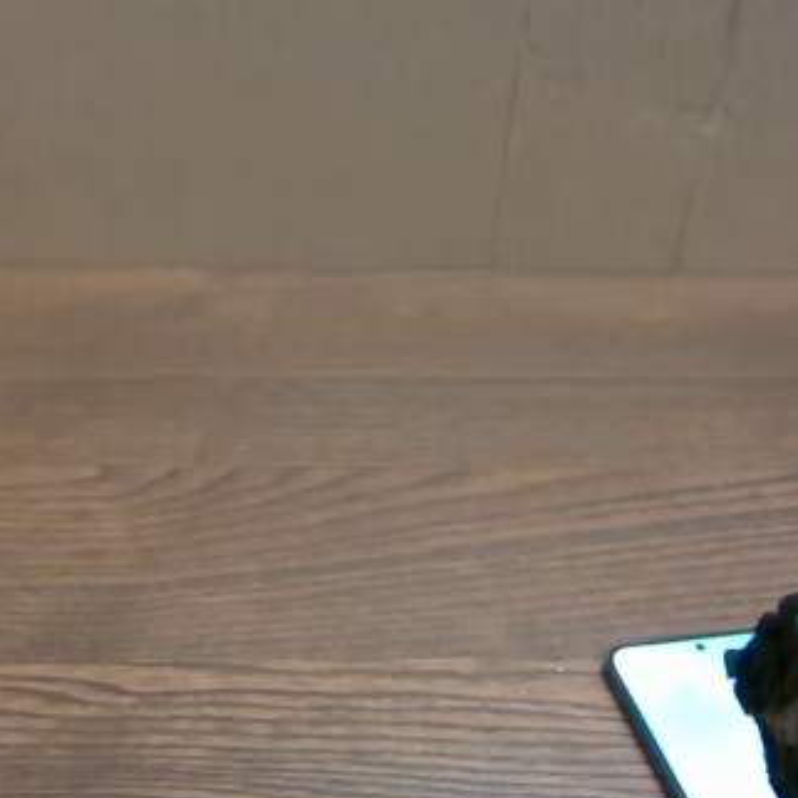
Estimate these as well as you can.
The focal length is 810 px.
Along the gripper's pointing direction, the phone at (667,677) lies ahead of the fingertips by 14 centimeters.
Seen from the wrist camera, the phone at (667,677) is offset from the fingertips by 13 centimeters to the right.
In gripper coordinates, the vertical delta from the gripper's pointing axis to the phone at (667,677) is 16 centimeters down.
